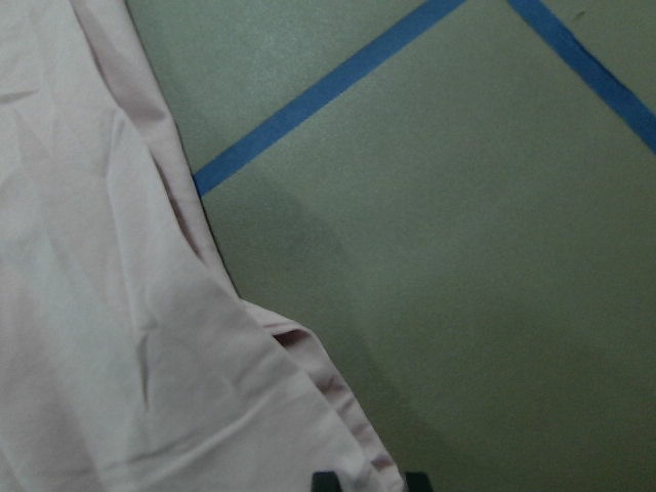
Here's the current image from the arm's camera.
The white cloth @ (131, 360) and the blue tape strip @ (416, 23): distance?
0.168 metres

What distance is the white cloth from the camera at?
0.170 metres

